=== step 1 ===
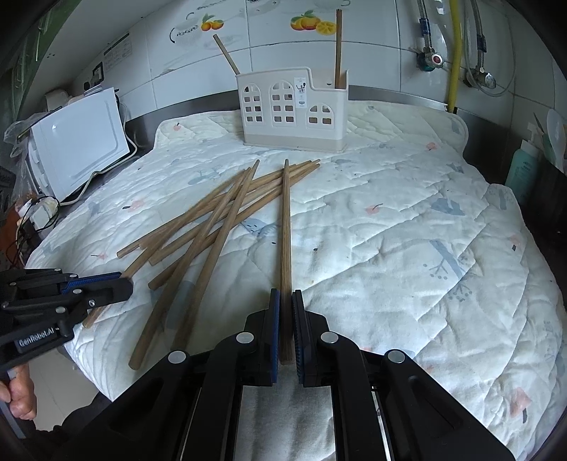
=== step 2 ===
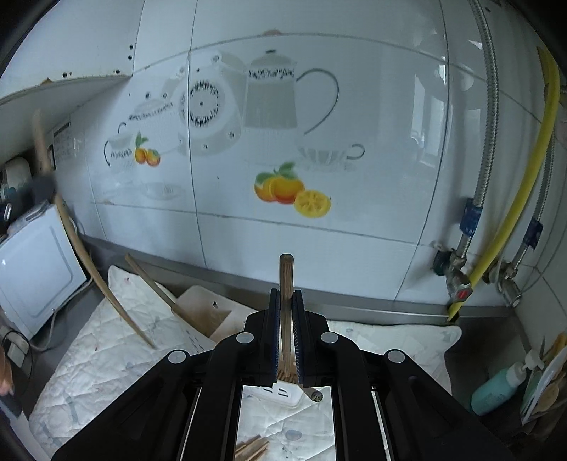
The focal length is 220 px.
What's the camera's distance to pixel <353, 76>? 0.179 meters.
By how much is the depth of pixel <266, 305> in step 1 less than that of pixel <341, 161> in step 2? 0.108 meters.
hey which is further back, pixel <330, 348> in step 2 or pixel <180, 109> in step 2 Pixel <180, 109> in step 2.
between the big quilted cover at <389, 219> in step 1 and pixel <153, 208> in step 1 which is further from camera Pixel <153, 208> in step 1.
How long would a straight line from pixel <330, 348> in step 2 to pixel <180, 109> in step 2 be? 0.319 meters.
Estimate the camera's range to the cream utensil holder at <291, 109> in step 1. 0.303 meters.
